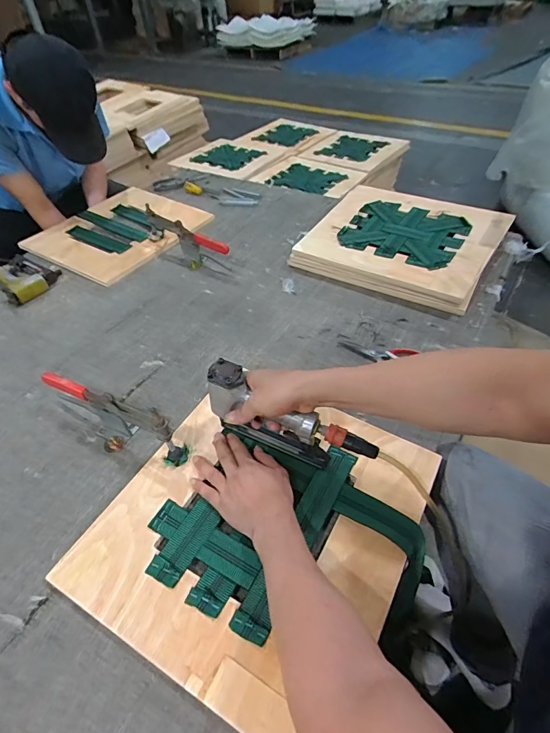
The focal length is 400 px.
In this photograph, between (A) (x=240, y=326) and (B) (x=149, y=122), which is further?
(B) (x=149, y=122)

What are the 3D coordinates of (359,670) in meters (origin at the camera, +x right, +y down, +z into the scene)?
(0.069, 0.247, 0.321)

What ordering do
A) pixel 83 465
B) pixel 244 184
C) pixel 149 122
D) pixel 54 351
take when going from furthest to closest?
1. pixel 149 122
2. pixel 244 184
3. pixel 54 351
4. pixel 83 465

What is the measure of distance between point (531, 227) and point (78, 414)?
1.835 meters

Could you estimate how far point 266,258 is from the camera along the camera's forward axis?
1.054m

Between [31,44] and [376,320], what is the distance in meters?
0.978

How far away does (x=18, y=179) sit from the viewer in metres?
1.110

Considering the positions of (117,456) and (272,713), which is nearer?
(272,713)

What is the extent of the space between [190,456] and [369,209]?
83.5 centimetres

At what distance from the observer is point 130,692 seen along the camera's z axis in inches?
17.66

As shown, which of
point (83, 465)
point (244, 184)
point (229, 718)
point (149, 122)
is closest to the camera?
point (229, 718)

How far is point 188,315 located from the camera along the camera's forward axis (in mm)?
909

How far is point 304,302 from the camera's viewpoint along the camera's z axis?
3.013 feet

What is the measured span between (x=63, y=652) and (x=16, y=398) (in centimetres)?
47.5

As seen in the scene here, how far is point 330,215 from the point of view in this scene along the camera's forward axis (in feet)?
3.536

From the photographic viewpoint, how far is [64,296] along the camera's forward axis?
3.240 feet

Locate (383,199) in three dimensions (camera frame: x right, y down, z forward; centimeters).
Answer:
(30.7, -47.0, 111.4)

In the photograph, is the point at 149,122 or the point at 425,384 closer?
the point at 425,384

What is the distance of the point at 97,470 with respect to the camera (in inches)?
25.43

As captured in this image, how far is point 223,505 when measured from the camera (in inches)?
22.02

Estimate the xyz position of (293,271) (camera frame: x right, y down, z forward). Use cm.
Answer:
(4.8, -24.0, 100.2)

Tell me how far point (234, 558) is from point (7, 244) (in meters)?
1.175

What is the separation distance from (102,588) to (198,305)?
60.7cm
